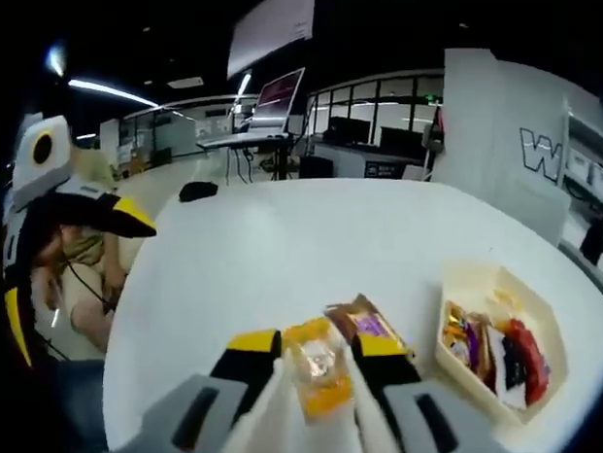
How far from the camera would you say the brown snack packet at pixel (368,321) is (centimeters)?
13.9 cm
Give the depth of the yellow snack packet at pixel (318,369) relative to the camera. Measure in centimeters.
10.7 cm
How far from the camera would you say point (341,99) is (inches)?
166.2 in
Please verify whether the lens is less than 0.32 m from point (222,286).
yes
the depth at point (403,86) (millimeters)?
2665 mm
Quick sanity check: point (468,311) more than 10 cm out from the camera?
yes
